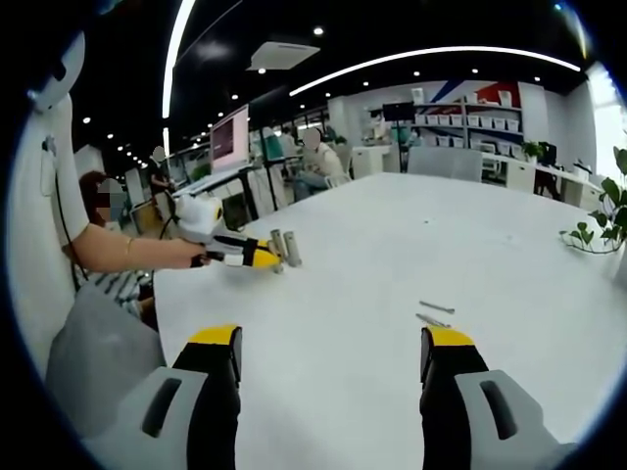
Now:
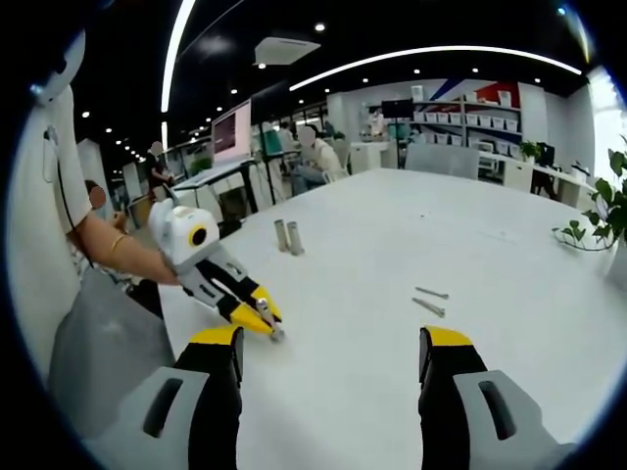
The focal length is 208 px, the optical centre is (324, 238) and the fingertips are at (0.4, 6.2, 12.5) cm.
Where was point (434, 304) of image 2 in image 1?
[439, 320]
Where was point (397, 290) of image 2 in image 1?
[399, 300]
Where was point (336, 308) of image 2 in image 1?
[335, 323]
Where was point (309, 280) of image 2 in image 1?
[307, 293]
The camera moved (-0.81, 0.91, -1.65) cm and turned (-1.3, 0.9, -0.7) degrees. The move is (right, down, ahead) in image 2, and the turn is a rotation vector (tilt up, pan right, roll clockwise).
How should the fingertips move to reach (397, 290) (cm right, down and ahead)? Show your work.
Same point in image 1: (399, 300)
Lens distortion: small
With the camera's turn undone = (399, 300) rotated by (1.3, -0.9, 0.7) degrees = (394, 295)
Parallax in y = 295 - 290 = 5 px, too small to triangulate
Depth ~ 28.2 cm
Right of the camera ~ 10.5 cm
Down from the camera ~ 7.5 cm
Offset = (right, down, depth) - fingertips = (10.5, 7.5, 28.2) - (0.4, 6.2, 12.5) = (10.1, 1.3, 15.7) cm
Between the fingers? no
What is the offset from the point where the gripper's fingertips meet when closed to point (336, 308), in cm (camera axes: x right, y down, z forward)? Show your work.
Same point in image 1: (335, 323)
Lens distortion: too large to triangulate
Depth ~ 27.0 cm
Right of the camera ~ 1.6 cm
Down from the camera ~ 9.5 cm
Offset = (right, down, depth) - fingertips = (1.6, 9.5, 27.0) - (0.4, 6.2, 12.5) = (1.2, 3.3, 14.5) cm
Between the fingers? no
